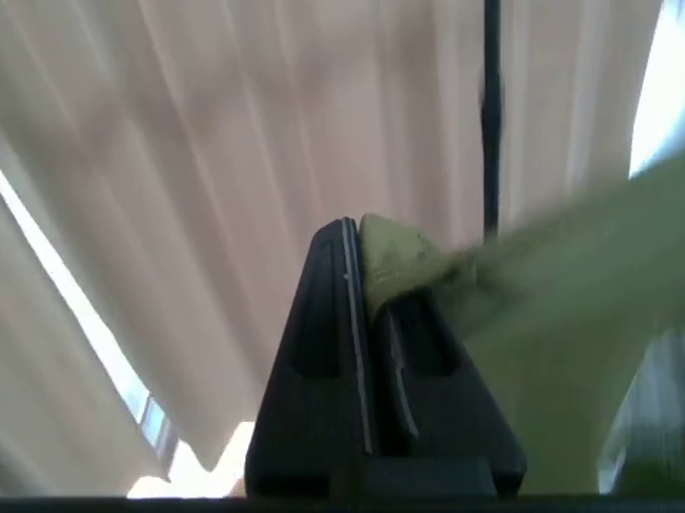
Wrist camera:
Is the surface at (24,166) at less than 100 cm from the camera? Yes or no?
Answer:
Yes
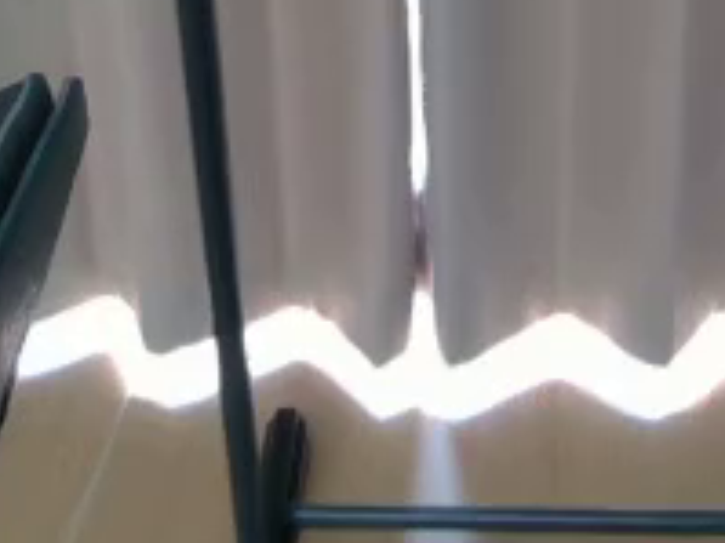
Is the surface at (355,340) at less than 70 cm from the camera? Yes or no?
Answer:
No
